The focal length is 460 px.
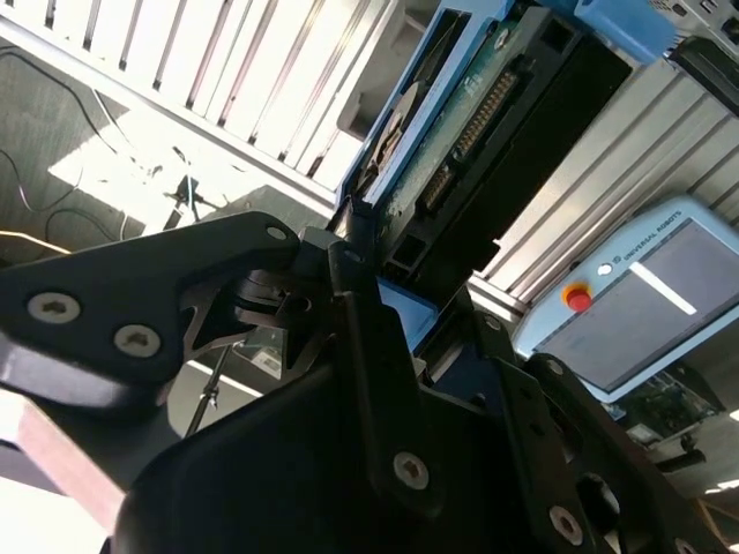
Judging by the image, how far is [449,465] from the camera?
0.254ft

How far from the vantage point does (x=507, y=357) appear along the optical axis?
0.377 feet

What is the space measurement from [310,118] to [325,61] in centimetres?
6.5

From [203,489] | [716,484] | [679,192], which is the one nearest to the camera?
[203,489]

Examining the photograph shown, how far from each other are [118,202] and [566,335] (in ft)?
4.861

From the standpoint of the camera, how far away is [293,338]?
0.362 feet

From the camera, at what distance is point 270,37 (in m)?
0.485

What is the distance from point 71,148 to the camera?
1.453 m

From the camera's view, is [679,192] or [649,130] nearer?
[649,130]

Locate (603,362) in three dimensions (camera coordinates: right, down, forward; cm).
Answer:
(34.9, 13.0, 67.4)

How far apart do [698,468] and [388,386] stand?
2.734m

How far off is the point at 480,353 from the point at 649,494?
0.141ft

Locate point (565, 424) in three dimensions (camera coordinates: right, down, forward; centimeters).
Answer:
(4.7, 3.5, 10.8)

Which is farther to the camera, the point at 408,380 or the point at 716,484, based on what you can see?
the point at 716,484

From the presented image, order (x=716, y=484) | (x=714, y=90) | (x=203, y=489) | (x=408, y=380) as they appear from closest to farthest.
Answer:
(x=203, y=489)
(x=408, y=380)
(x=714, y=90)
(x=716, y=484)

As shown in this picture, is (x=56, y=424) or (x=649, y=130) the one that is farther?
(x=649, y=130)

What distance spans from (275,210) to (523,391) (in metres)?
1.500

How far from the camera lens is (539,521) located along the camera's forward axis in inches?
2.70

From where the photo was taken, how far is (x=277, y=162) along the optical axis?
56.2cm

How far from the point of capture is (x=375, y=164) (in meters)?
0.189

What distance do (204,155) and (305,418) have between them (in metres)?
1.506

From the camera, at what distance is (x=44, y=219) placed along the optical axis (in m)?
1.593

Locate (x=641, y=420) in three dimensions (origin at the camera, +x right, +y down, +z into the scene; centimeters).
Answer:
(111.6, 59.4, 184.7)
